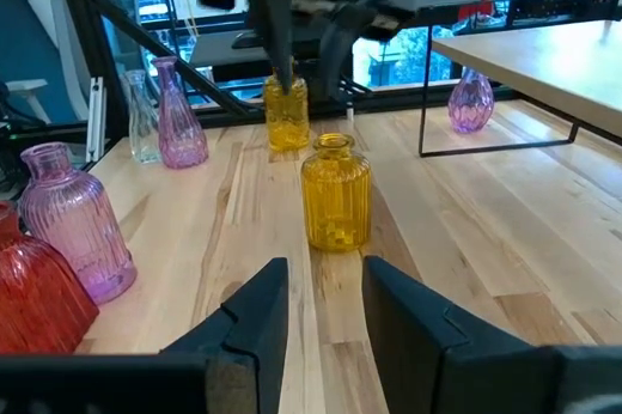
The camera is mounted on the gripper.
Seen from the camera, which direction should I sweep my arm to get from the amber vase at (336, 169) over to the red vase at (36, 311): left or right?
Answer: left
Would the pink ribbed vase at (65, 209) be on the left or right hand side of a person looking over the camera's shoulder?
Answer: left
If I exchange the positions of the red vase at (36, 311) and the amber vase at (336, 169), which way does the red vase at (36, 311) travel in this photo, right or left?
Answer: right
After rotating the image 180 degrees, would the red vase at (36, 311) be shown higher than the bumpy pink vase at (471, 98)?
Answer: yes
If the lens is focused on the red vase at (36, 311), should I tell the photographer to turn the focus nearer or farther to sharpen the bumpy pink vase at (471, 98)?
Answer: farther
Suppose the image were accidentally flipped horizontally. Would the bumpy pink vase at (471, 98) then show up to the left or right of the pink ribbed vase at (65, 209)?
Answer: left
